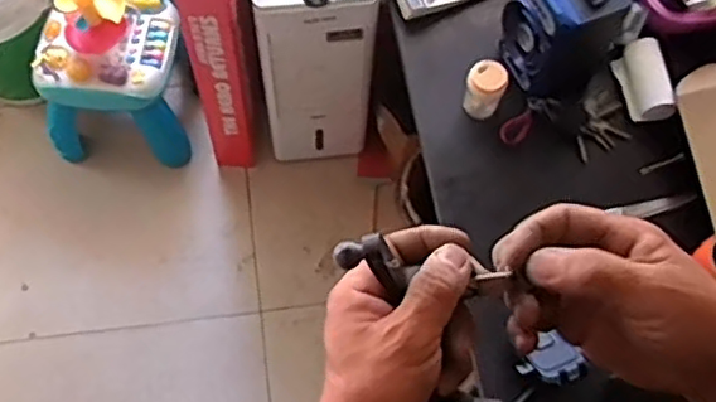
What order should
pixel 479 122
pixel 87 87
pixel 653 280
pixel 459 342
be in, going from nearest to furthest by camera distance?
1. pixel 653 280
2. pixel 459 342
3. pixel 479 122
4. pixel 87 87

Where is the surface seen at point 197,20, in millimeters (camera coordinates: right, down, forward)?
(-272, -300, 1199)

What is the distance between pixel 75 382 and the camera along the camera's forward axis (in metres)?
1.417

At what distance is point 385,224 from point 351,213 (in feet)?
0.263

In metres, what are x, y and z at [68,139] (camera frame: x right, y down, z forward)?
(-0.658, -0.140, 1.587)

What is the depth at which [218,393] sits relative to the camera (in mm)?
1436

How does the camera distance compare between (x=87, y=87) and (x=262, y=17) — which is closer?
(x=262, y=17)

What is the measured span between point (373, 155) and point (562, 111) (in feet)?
1.851

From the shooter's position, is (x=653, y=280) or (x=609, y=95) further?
(x=609, y=95)

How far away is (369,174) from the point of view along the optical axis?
1662mm

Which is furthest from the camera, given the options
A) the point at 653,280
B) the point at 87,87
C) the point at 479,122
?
the point at 87,87

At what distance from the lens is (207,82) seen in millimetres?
1361

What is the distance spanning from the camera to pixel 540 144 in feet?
3.788

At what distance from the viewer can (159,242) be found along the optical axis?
159.6 cm

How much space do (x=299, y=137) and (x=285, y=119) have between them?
0.239 feet

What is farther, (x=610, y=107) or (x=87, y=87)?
(x=87, y=87)

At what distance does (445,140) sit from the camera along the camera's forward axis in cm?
116.9

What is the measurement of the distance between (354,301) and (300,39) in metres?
0.925

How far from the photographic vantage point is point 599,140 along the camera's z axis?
3.812 ft

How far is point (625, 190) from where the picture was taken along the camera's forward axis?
113.4cm

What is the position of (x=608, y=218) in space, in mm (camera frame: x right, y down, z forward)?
(145, 11, 443)

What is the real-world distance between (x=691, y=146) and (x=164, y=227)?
105.7 centimetres

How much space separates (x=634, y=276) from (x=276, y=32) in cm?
96.9
